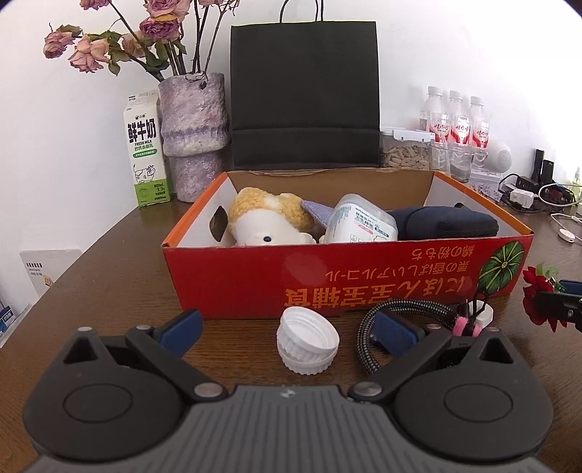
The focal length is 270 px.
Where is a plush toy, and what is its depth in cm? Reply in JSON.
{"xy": [261, 217], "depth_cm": 25.7}
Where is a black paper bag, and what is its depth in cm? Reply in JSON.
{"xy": [306, 89], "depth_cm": 39.9}
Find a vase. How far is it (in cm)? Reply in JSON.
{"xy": [195, 117], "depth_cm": 40.5}
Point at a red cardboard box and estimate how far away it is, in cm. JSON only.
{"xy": [223, 279], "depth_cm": 19.2}
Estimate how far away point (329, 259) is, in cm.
18.2
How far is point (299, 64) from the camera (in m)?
0.380
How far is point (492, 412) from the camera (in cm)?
4.0
